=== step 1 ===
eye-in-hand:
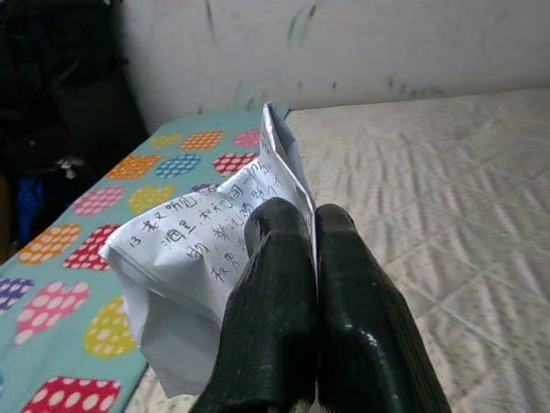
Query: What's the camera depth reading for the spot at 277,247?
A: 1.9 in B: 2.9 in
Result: B: 2.9 in
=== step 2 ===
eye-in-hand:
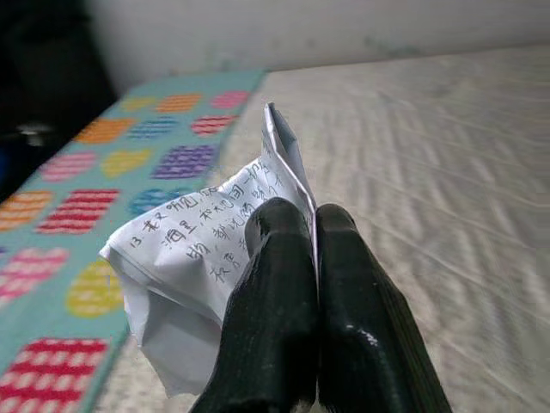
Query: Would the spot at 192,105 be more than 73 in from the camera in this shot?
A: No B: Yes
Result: A: No
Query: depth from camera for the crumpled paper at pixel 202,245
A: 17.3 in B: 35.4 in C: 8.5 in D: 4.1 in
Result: D: 4.1 in
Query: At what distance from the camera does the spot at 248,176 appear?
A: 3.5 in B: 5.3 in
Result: B: 5.3 in
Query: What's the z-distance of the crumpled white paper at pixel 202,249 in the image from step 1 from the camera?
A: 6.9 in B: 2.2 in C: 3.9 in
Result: C: 3.9 in
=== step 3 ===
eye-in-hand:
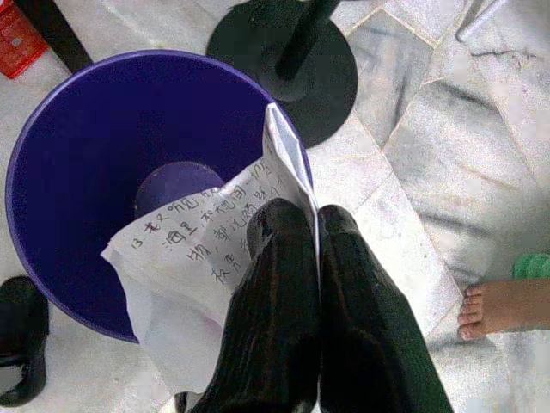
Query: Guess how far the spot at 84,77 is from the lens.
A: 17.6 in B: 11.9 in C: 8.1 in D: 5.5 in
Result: B: 11.9 in
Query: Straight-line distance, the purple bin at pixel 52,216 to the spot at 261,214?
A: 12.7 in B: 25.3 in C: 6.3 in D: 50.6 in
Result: A: 12.7 in
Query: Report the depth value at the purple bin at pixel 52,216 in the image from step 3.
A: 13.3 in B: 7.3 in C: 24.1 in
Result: A: 13.3 in
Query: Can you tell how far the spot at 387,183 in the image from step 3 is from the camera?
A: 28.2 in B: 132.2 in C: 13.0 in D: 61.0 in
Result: A: 28.2 in
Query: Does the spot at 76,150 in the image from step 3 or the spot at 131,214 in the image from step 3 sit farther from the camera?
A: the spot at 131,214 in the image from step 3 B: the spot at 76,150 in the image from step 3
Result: A: the spot at 131,214 in the image from step 3
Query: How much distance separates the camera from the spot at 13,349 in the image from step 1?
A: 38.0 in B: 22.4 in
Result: B: 22.4 in
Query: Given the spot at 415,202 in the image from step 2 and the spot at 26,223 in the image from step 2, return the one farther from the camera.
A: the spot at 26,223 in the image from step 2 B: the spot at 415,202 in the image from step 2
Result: A: the spot at 26,223 in the image from step 2
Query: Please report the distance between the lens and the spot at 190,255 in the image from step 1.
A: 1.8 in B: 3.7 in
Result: B: 3.7 in
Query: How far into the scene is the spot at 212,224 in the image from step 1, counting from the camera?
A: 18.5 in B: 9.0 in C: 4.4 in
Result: C: 4.4 in
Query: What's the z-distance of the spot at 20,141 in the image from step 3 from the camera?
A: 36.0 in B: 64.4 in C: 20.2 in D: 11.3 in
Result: D: 11.3 in
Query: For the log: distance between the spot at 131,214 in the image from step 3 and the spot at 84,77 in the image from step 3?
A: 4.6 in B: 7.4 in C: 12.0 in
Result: C: 12.0 in
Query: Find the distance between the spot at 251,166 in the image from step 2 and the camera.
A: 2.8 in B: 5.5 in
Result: B: 5.5 in
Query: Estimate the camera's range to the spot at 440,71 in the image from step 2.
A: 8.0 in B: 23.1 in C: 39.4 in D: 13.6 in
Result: C: 39.4 in
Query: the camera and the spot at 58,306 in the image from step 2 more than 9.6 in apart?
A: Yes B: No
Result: A: Yes
